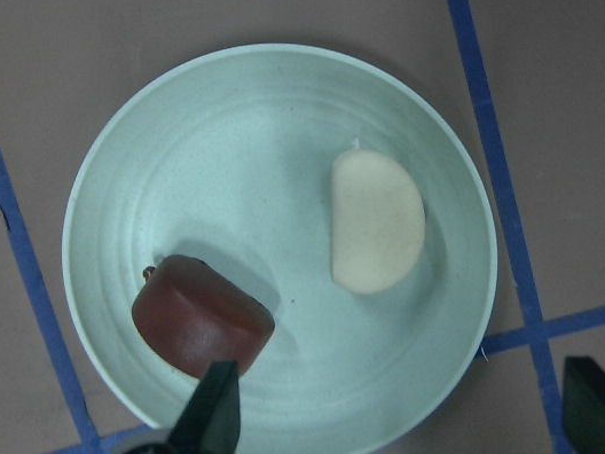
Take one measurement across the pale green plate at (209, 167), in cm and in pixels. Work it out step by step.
True span ≈ 19.7 cm
Opposite edges: (63, 249), (495, 249)
Span in pixels = 495 - 63 = 432 px
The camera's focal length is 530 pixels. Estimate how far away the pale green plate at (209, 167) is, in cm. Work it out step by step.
Distance = focal length · true span / span in pixels = 530 · 19.7 / 432 = 24.2 cm
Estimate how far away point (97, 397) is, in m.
0.28
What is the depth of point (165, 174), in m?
0.26
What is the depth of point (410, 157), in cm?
25.7
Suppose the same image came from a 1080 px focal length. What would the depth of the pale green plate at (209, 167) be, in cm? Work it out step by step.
Distance = focal length · true span / span in pixels = 1080 · 19.7 / 432 = 49.2 cm
